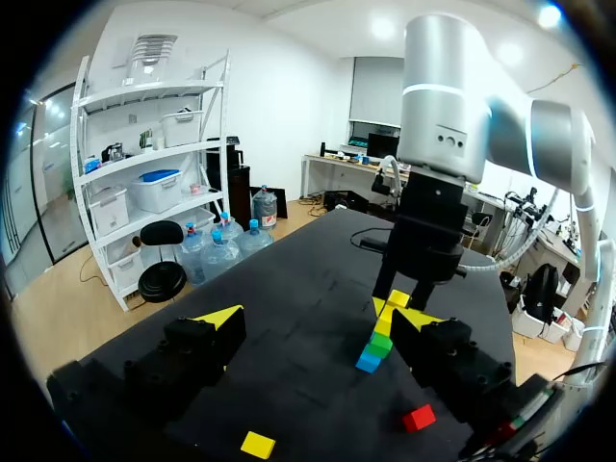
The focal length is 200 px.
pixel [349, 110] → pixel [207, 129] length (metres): 2.26
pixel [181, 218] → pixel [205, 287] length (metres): 1.39
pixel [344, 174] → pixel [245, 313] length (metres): 3.17
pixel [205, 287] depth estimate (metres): 0.37
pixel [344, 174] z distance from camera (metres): 3.24
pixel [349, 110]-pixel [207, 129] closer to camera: pixel [207, 129]
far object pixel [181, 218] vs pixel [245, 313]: pixel [181, 218]
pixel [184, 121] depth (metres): 0.94
